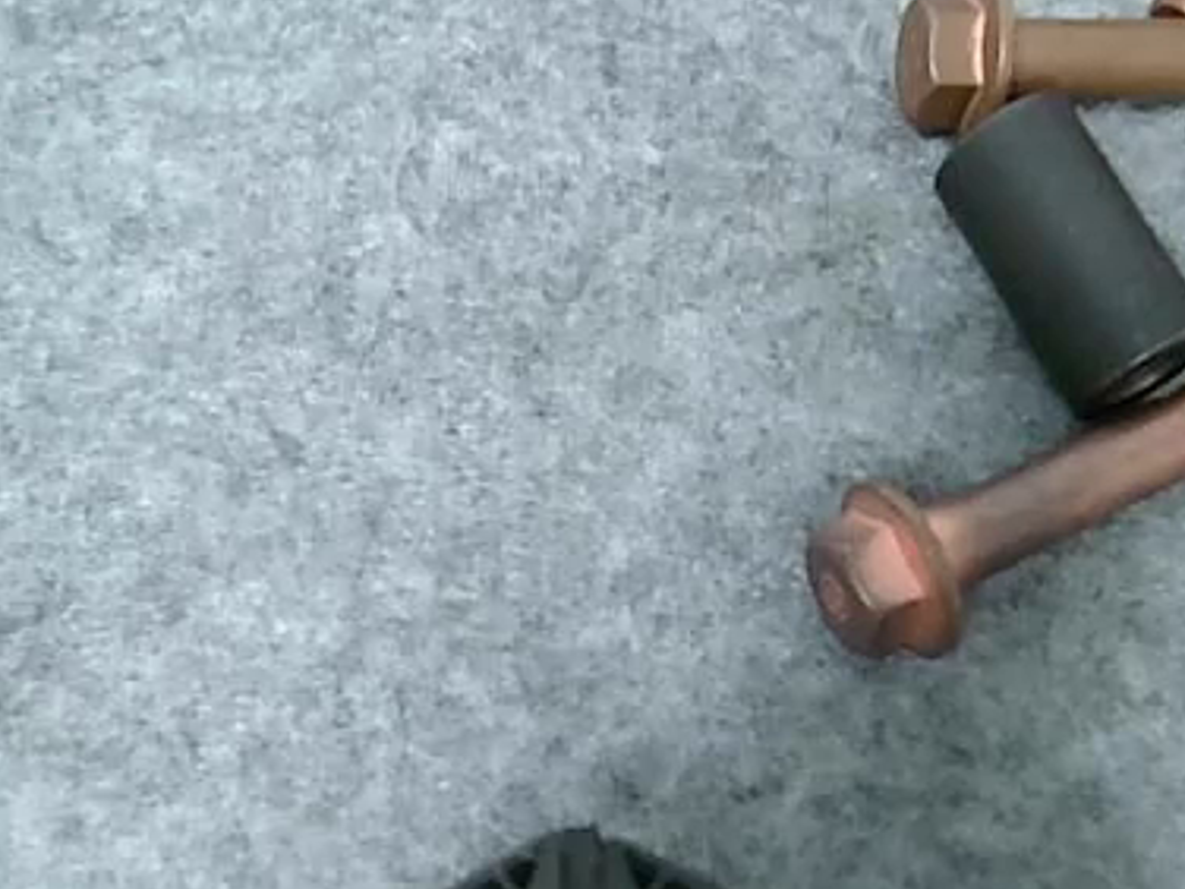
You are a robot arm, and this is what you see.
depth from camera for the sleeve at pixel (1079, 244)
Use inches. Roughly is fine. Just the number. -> 6
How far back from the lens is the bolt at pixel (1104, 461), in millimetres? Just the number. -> 158
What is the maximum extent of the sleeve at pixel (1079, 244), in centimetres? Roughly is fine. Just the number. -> 4
